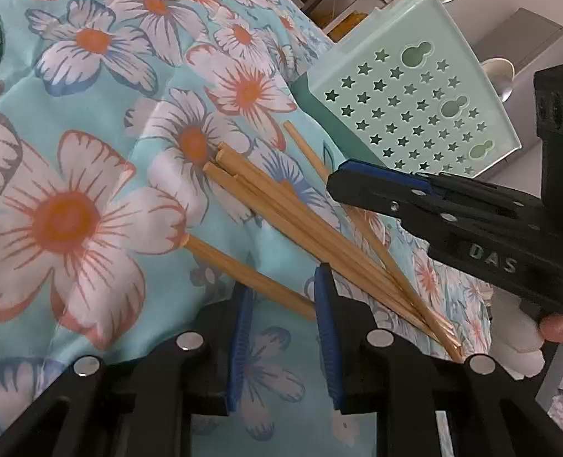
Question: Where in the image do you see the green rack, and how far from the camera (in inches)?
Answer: <413, 102>, 9.5 inches

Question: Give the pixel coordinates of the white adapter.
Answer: This photo doesn't show any white adapter.

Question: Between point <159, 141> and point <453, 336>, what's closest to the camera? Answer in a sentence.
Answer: Checking point <159, 141> against point <453, 336>, the one with less depth is point <159, 141>.

